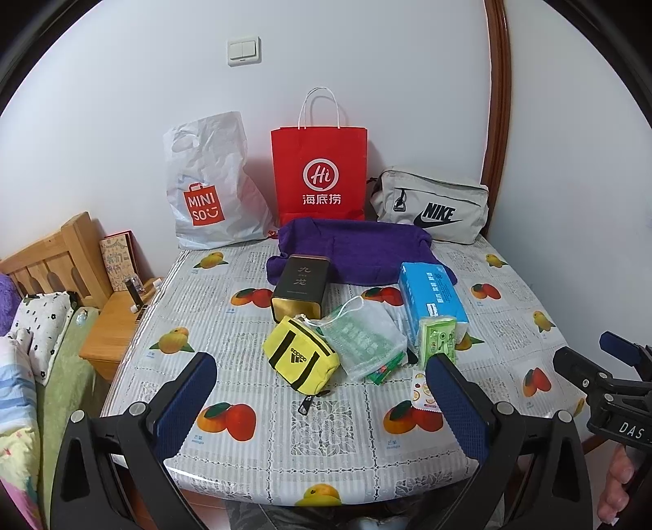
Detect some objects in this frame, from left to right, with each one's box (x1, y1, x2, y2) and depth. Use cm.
1. white plastic bag: [164, 112, 275, 250], 49.6 cm
2. yellow zipper pouch: [262, 316, 339, 395], 32.2 cm
3. purple towel: [267, 218, 443, 286], 57.2 cm
4. red paper bag: [271, 87, 367, 225], 56.2 cm
5. white plastic bag: [303, 296, 407, 380], 33.3 cm
6. white Nike bag: [371, 166, 488, 244], 58.9 cm
7. blue box: [399, 263, 469, 347], 39.0 cm

